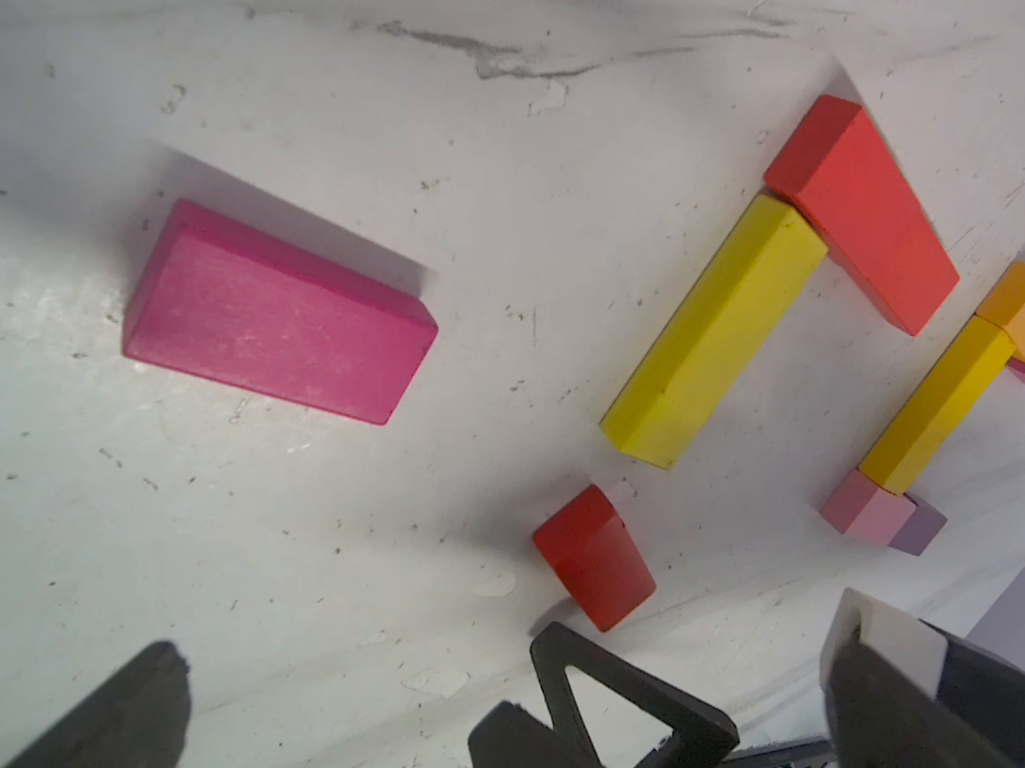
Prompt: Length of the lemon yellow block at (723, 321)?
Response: 9 centimetres

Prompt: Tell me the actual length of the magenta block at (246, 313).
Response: 6 centimetres

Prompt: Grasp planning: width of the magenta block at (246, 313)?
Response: 3 centimetres

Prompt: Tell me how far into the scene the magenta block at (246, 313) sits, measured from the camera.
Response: 13 centimetres

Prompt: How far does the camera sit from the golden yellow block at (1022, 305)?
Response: 30 centimetres

